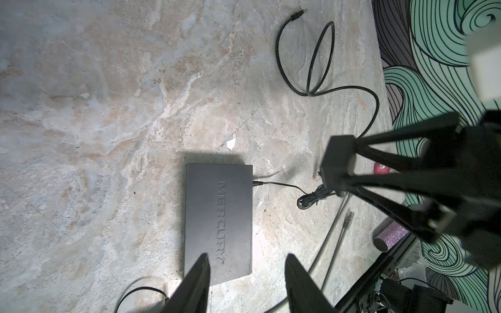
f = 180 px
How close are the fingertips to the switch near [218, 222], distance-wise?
16.7 cm
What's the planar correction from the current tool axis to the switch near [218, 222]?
left by 3.9 cm and down by 9.9 cm
